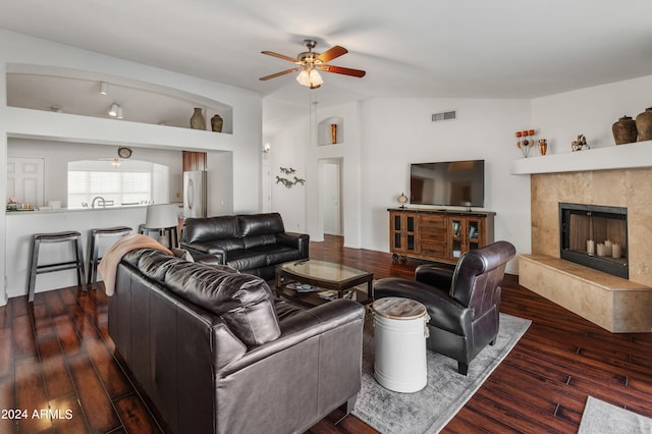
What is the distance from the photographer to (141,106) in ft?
21.1

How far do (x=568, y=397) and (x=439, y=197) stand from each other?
12.9 ft

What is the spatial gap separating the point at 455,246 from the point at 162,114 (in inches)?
253

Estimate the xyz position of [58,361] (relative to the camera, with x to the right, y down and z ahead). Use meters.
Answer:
(-2.06, 1.11, 2.53)

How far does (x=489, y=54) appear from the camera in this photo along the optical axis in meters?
3.25

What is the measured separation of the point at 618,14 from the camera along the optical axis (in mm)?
2295

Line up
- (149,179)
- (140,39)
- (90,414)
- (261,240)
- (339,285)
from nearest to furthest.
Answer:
1. (90,414)
2. (339,285)
3. (140,39)
4. (261,240)
5. (149,179)

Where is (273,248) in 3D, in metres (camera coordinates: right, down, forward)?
(-0.79, 0.47, 4.95)

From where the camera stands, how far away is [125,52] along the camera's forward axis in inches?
163

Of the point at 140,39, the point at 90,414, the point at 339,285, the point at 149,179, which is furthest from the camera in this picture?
the point at 149,179

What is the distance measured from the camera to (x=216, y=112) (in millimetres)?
6375

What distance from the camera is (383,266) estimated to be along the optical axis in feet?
18.5

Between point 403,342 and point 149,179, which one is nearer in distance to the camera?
point 403,342

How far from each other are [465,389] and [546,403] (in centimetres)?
47

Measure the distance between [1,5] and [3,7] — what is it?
0.04 m

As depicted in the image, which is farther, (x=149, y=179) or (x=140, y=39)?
(x=149, y=179)

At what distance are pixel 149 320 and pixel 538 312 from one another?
3.75 meters

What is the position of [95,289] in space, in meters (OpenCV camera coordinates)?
(-3.02, 0.95, 4.29)

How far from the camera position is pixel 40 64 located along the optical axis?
380 cm

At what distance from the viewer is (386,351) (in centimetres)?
219

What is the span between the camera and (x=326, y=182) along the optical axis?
9.38 m

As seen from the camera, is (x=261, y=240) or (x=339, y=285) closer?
(x=339, y=285)

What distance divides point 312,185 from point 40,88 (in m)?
5.32
